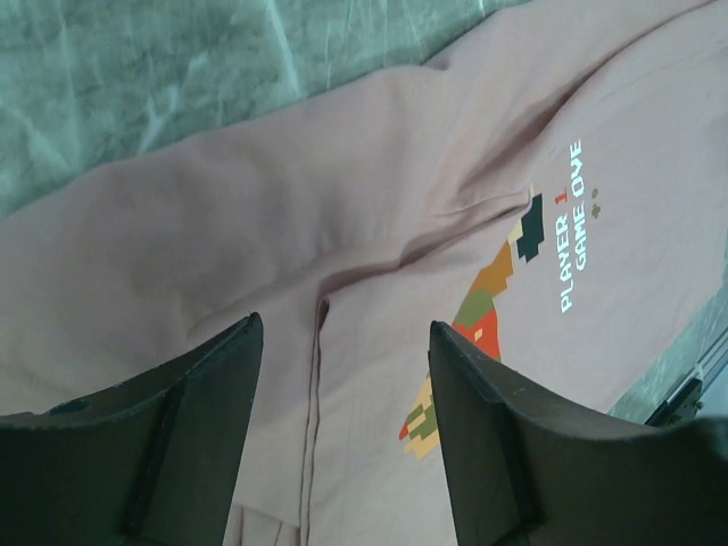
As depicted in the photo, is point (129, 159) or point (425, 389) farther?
point (425, 389)

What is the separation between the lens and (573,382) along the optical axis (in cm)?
37.6

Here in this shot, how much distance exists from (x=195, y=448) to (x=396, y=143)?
0.15 m

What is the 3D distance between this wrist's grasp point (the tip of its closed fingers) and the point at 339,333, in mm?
55

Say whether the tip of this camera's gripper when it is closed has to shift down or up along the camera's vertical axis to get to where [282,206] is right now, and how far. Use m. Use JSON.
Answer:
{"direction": "up", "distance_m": 0.045}

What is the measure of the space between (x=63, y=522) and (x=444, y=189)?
0.645 feet

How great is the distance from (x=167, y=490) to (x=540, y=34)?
26.5cm

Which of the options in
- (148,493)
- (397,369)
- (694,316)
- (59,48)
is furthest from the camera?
(694,316)

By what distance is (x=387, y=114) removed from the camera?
0.18 metres

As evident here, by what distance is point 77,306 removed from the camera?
14.5 cm

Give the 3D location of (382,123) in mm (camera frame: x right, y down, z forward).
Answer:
(9, -64, 186)

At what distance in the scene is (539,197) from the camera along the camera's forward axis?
277 mm

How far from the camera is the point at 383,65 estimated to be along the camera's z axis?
0.19 m

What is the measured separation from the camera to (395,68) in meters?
0.18

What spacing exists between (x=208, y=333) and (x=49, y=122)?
85 millimetres

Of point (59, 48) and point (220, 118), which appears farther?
point (220, 118)

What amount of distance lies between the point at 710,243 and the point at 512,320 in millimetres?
351

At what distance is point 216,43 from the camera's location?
0.490 feet

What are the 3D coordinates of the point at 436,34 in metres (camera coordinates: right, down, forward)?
(0.034, -0.110, 0.201)

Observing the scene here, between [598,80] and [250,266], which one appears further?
[598,80]

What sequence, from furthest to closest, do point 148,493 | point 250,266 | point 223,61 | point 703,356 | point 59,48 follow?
1. point 703,356
2. point 250,266
3. point 223,61
4. point 59,48
5. point 148,493

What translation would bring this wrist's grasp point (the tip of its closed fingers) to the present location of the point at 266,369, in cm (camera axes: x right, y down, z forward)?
(-3.5, 2.2, 4.1)

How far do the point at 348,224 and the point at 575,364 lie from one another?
272mm

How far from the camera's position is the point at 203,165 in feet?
0.50

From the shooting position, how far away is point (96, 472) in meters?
0.06

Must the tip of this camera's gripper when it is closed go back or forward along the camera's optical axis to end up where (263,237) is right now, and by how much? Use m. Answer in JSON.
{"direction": "forward", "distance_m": 0.024}

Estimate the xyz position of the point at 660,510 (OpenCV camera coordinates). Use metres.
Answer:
(0.027, 0.021, 0.040)
